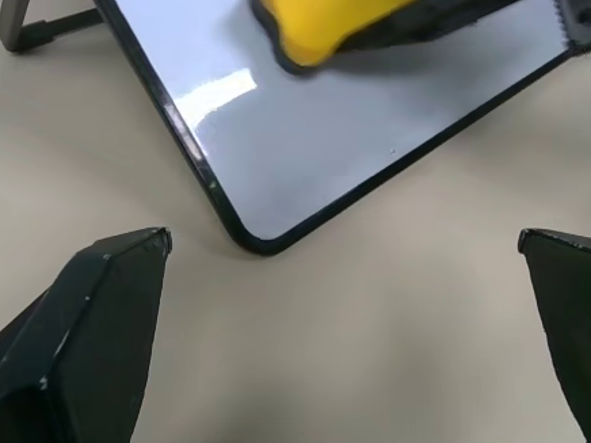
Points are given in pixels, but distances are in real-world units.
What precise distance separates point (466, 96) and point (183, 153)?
0.12m

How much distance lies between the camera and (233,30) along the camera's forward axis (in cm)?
17.5

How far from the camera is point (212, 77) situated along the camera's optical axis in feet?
0.56

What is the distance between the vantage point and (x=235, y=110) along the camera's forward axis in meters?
0.17

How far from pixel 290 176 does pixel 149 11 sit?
0.223ft

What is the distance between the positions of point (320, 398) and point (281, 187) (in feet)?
0.22

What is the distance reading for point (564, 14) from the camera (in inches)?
6.23

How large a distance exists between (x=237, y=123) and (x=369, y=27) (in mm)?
55

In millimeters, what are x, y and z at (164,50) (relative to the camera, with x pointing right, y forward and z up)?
(-41, 164, 53)

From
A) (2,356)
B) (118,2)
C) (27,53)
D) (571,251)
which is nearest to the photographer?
(2,356)

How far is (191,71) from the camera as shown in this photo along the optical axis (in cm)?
16.7

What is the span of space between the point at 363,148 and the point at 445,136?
0.131 feet

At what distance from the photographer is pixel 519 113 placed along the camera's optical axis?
24.4 cm

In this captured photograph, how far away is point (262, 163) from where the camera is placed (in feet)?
0.57

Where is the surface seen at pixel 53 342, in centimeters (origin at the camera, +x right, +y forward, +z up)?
(-2.8, 6.3, -1.4)

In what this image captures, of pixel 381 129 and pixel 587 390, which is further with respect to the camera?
pixel 381 129

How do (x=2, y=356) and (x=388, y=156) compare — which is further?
(x=388, y=156)

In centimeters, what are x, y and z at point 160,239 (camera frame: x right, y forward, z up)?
(-2.6, 10.3, -0.3)

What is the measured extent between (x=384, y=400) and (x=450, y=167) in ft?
0.36

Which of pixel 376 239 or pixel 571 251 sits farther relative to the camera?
pixel 376 239

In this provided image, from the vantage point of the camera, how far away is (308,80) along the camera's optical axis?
18.5 centimetres

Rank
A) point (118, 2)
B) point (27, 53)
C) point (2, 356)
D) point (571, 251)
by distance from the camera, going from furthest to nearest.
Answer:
point (27, 53)
point (118, 2)
point (571, 251)
point (2, 356)

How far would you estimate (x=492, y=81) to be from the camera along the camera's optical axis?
223 mm
